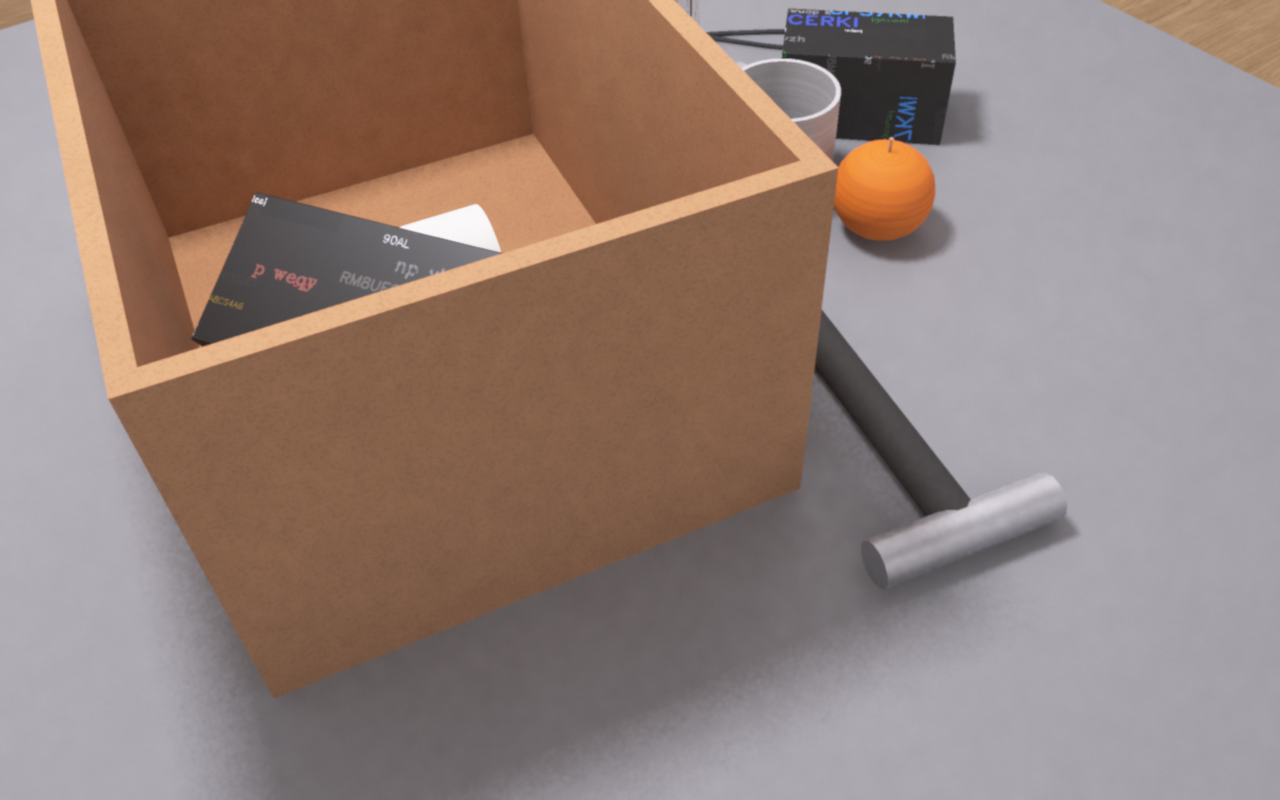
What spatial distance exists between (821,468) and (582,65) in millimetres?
292

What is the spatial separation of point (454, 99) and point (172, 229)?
0.220 metres

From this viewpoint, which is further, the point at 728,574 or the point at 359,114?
the point at 359,114

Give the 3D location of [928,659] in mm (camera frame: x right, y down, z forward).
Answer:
(144, 130, 572)

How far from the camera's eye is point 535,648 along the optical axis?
1.912 ft

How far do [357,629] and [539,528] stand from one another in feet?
0.331

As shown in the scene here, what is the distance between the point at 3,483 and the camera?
66.7cm

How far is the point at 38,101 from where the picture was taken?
3.085ft

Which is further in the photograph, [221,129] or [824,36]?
[824,36]

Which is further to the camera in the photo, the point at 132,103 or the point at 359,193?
the point at 359,193

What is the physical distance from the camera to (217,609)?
0.604m

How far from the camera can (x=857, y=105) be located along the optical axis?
847mm

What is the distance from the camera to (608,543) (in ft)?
1.974

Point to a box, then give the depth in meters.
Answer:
(880, 69), 0.823 meters

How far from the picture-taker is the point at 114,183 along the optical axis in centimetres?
57.1

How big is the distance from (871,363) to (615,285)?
0.283m

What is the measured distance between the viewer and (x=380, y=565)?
53.4 centimetres

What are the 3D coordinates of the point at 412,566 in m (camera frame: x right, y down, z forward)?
(-0.108, 0.079, 0.544)
